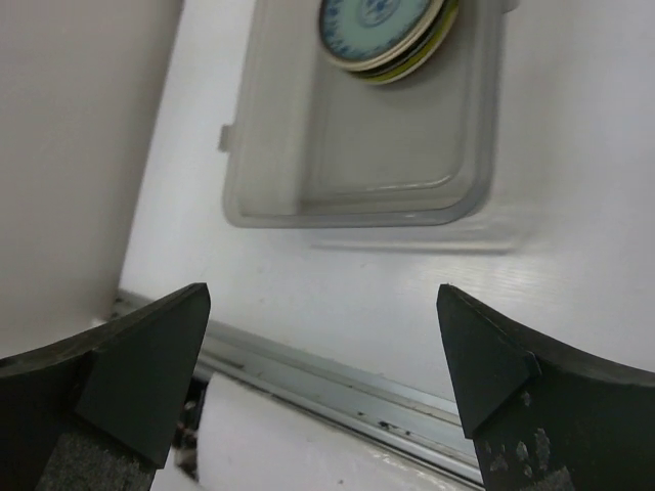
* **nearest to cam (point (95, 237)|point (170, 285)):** point (170, 285)
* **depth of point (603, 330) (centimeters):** 30
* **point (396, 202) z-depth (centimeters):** 43
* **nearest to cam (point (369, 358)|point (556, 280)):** point (556, 280)
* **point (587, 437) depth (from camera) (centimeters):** 6
